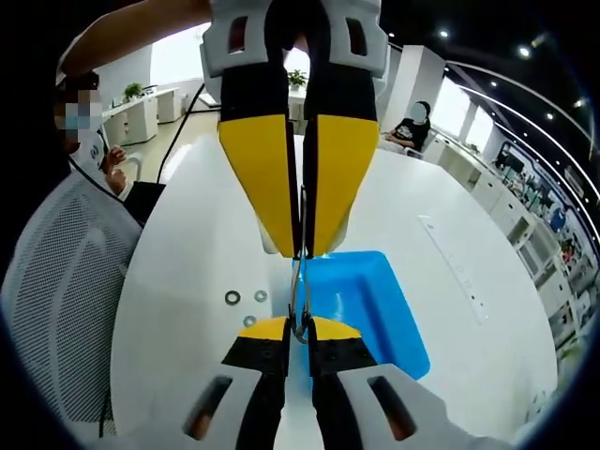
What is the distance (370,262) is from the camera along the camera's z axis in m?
0.248

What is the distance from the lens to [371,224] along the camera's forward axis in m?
0.368

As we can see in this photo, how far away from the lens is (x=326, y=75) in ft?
0.167

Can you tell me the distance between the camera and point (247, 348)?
0.071 meters

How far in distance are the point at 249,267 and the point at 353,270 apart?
139 millimetres

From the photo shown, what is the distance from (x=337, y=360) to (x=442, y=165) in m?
3.314

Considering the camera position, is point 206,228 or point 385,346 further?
point 206,228

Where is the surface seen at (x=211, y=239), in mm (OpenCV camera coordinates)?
(-135, 15, 275)

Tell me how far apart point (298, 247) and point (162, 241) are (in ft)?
0.921

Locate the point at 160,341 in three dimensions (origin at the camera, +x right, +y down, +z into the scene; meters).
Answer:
(-0.158, 0.126, 0.154)

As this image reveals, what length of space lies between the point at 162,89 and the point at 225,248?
4724 mm

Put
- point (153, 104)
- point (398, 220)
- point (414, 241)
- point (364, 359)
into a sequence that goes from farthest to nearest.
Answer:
1. point (153, 104)
2. point (398, 220)
3. point (414, 241)
4. point (364, 359)

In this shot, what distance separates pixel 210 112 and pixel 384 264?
4.723m

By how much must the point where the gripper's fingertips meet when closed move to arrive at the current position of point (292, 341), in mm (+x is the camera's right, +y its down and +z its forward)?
(-14, 62, 68)

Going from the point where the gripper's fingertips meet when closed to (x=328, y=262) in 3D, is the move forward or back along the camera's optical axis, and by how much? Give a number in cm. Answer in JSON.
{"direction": "forward", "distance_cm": 10.4}

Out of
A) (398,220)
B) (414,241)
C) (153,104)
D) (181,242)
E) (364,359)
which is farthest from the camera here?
(153,104)

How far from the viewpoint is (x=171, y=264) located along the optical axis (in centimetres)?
22.9

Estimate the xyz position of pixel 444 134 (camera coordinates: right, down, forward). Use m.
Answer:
(3.284, -2.171, 3.282)

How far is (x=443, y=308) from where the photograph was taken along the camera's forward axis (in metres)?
0.248

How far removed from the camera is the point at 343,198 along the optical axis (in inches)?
2.43

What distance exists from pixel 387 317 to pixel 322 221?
210mm

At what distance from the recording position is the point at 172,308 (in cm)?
18.7

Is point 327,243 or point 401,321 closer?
point 327,243

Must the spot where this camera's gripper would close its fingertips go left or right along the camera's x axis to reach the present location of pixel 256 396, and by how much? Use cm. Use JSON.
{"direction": "left", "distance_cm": 1.8}

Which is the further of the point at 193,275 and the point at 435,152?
the point at 435,152

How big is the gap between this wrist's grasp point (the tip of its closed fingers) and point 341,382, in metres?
0.076

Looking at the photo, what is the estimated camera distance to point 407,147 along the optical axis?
172.9 centimetres
